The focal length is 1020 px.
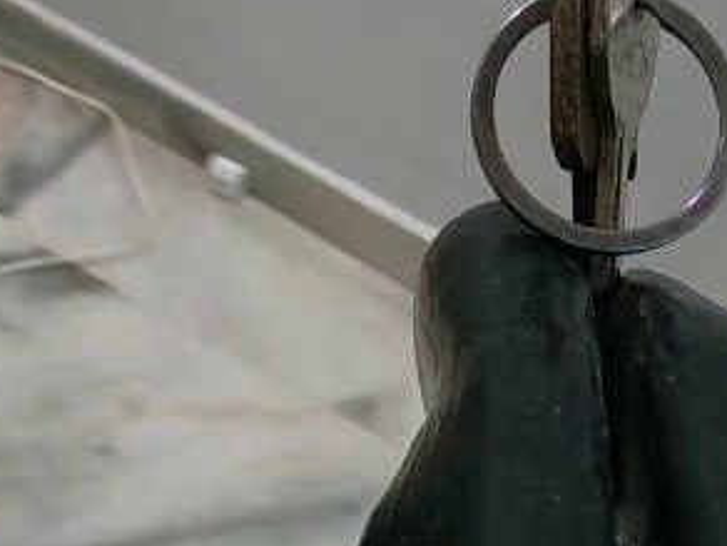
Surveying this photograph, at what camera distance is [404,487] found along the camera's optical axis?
0.067 meters

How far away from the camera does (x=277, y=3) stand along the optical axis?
923 mm

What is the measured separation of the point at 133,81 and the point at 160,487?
435mm

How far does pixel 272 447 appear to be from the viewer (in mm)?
908

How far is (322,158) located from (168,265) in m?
0.182

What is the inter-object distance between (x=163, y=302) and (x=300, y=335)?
0.430ft

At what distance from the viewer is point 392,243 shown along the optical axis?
1023mm

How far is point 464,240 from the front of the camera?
9.0 centimetres

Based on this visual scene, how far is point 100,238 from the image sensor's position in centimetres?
101.8

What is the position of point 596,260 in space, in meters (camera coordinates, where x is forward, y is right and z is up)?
(0.085, 0.020, 0.001)

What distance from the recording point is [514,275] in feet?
0.263

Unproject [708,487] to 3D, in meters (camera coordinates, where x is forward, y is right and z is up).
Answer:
(0.061, 0.022, -0.014)

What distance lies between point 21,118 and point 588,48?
1090mm

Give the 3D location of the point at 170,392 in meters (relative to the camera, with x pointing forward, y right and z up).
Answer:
(0.927, -0.168, -0.106)

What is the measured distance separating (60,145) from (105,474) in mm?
376

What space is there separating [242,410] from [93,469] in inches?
5.18

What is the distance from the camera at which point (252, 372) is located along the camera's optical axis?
95.3cm

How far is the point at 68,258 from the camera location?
3.271 feet
